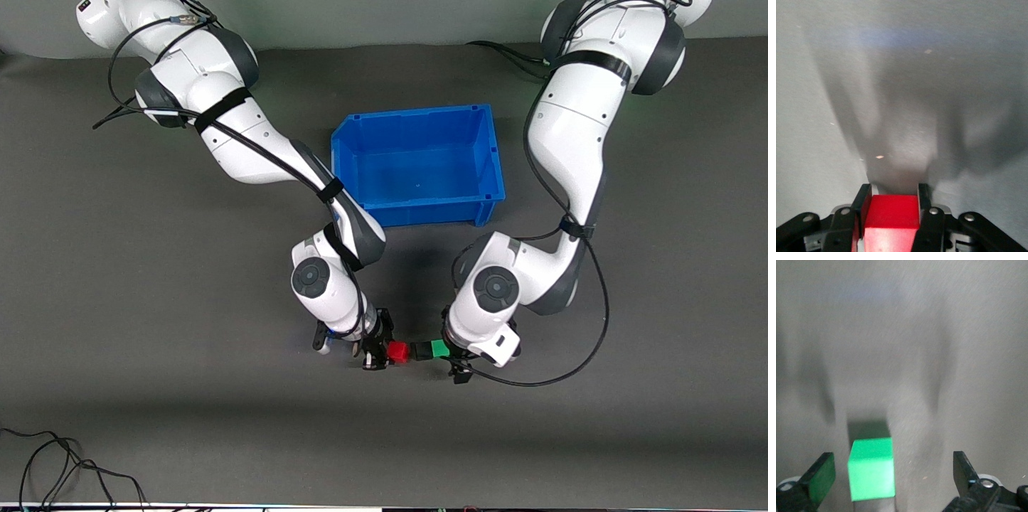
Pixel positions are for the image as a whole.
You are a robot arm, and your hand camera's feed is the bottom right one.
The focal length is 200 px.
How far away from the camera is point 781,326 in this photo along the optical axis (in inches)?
6.15

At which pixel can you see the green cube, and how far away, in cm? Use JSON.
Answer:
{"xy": [871, 475], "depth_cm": 15.9}

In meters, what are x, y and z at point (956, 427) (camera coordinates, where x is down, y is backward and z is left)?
(0.040, -0.193, -0.052)

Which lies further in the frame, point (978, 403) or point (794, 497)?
point (978, 403)

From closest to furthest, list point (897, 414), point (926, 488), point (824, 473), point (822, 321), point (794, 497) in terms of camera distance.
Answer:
point (794, 497) < point (824, 473) < point (822, 321) < point (897, 414) < point (926, 488)

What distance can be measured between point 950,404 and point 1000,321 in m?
0.083

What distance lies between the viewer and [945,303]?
0.163m

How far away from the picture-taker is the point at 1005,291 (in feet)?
0.535

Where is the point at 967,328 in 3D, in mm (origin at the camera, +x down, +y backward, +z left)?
(-48, -169, -55)

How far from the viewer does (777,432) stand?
17.9 cm

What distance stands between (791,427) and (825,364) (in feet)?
0.211

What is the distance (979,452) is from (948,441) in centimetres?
3.7

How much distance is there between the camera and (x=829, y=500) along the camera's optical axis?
203mm

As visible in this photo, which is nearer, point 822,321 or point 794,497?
point 794,497

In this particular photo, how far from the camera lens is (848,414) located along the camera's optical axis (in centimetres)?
18.0

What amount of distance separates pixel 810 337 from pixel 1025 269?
178 mm

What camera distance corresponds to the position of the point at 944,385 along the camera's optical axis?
7.14 inches

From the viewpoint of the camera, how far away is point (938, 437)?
19.4cm
